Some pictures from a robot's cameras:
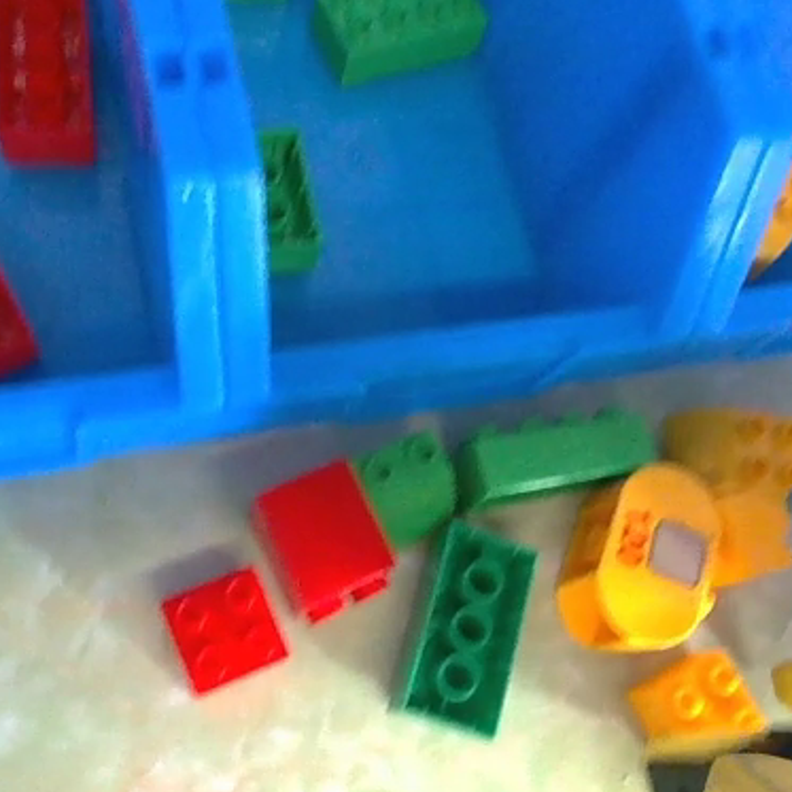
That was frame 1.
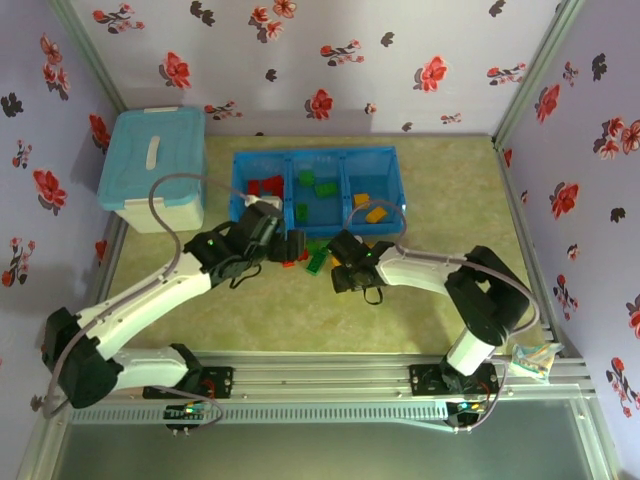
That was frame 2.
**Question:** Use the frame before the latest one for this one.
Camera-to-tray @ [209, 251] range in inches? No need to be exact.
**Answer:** 8

